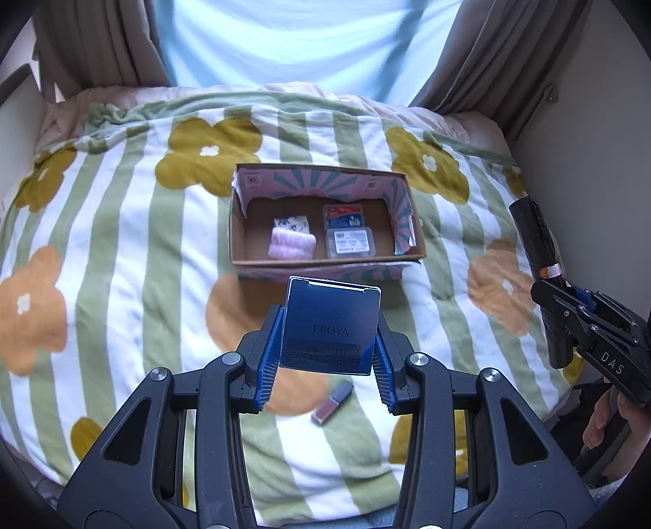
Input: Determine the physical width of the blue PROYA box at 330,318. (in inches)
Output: 1.5 inches.
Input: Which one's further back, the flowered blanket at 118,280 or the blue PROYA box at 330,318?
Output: The flowered blanket.
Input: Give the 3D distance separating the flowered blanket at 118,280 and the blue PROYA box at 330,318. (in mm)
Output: 475 millimeters.
